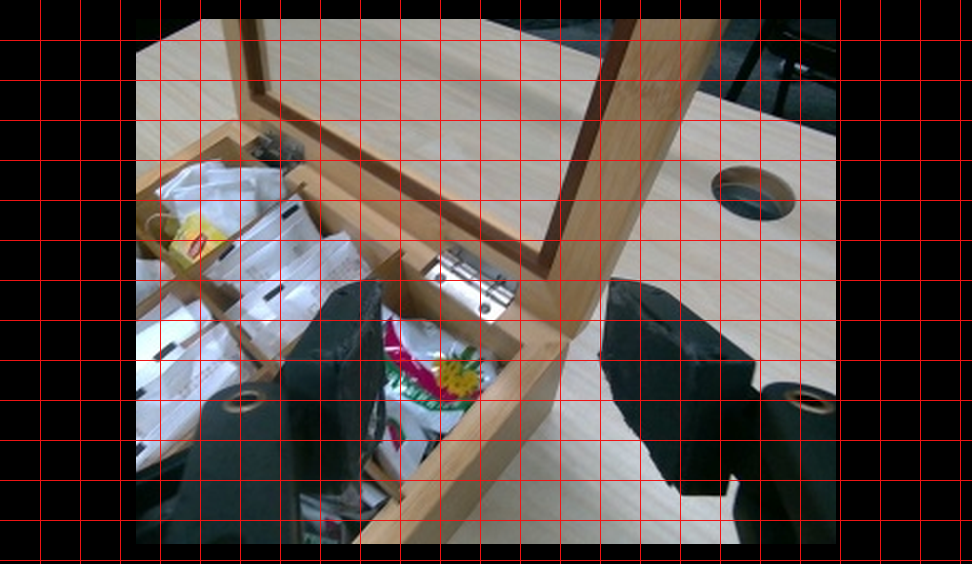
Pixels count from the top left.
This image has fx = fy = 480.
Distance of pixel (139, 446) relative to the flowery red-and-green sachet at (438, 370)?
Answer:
around 109 mm
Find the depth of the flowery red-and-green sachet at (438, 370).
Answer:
around 190 mm
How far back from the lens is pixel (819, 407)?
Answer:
around 66 mm
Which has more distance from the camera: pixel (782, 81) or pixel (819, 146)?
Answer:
pixel (782, 81)
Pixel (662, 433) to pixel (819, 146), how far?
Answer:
around 357 mm
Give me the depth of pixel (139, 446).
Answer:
around 155 mm
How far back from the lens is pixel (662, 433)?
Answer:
around 77 mm
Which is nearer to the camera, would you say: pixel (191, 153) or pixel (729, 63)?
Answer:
pixel (191, 153)
